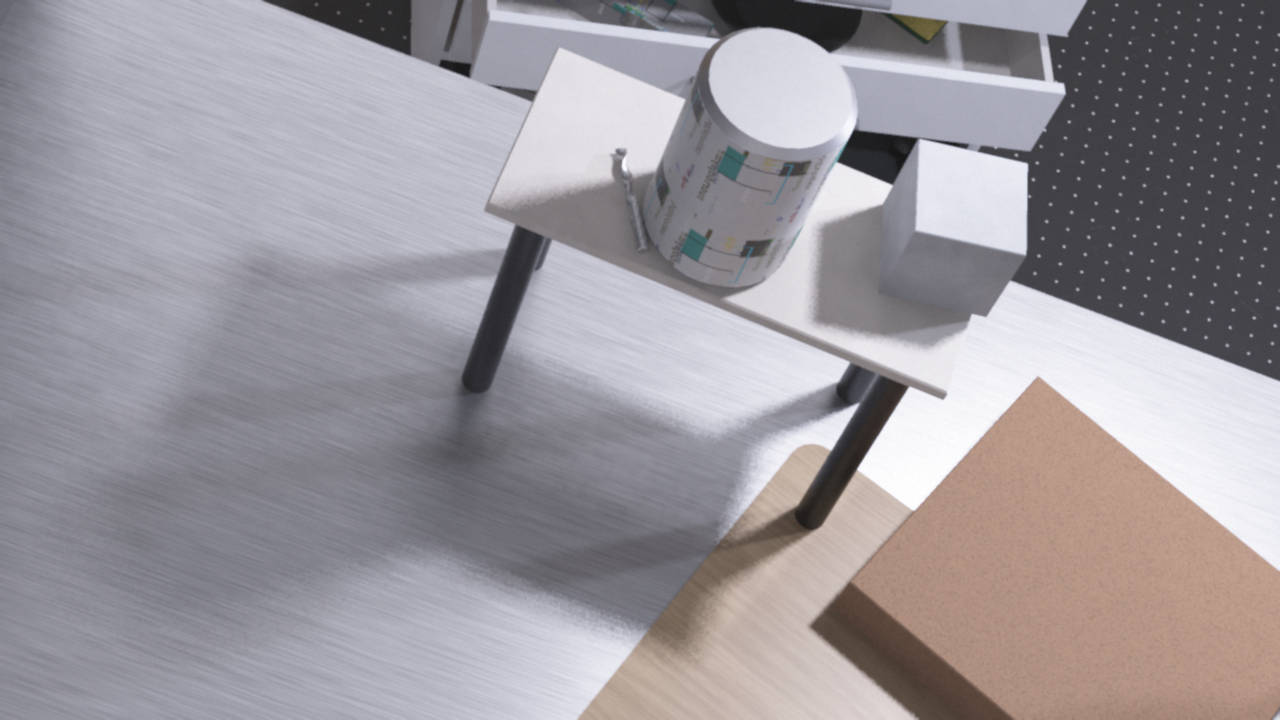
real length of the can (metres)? I'd say 0.13 metres.
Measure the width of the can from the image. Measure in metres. Close to 0.07 metres.
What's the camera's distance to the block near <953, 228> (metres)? 1.22 metres or so.
